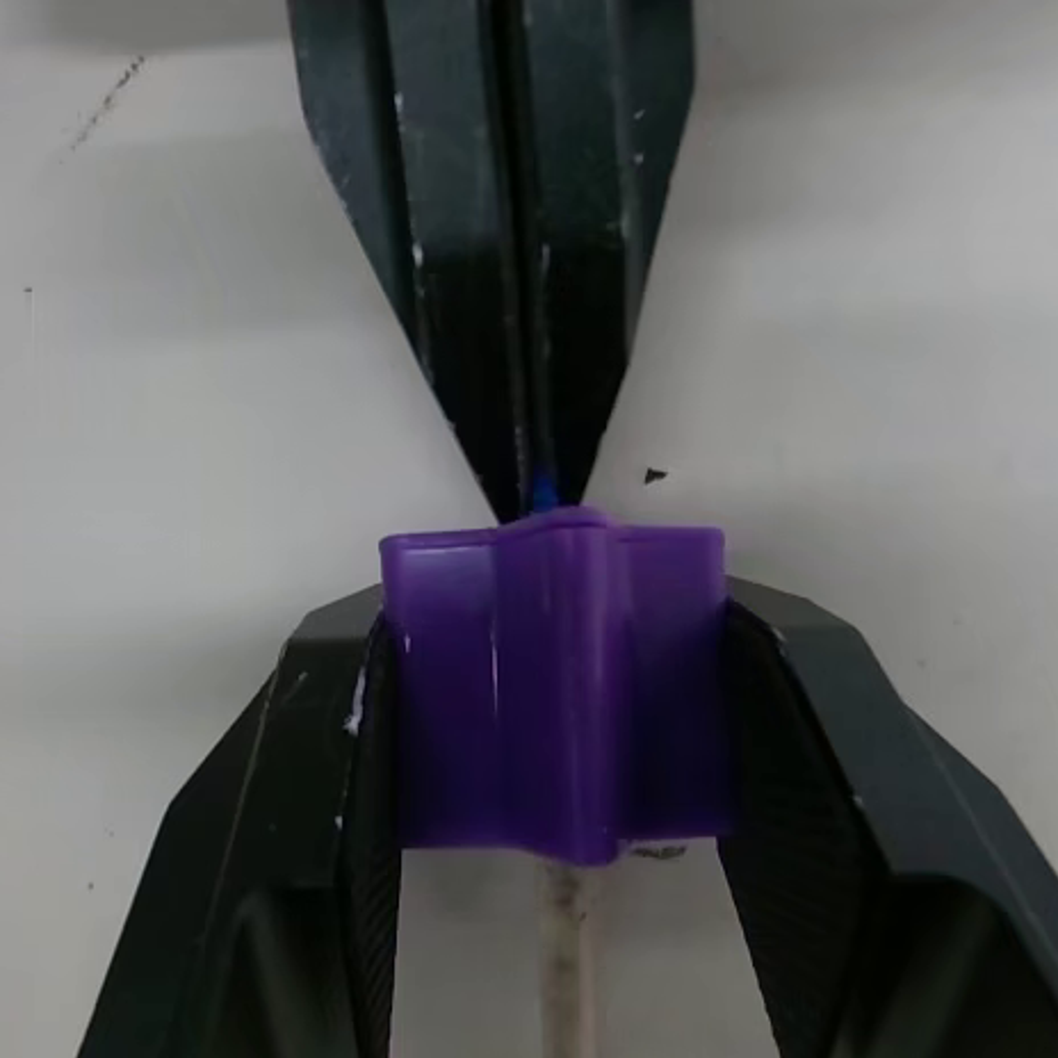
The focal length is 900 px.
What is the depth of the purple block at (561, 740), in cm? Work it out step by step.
Real span ≈ 3.0 cm
Opposite edges: (552, 512), (567, 863)
Span in pixels = √((567 − 552)² + (863 − 512)²) = 351 px
Depth = focal length × real span ÷ span in pixels = 900 × 3.0 ÷ 351 = 7.7 cm
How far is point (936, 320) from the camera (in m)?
0.105
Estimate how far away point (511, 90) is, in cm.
7.7
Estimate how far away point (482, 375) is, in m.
0.083
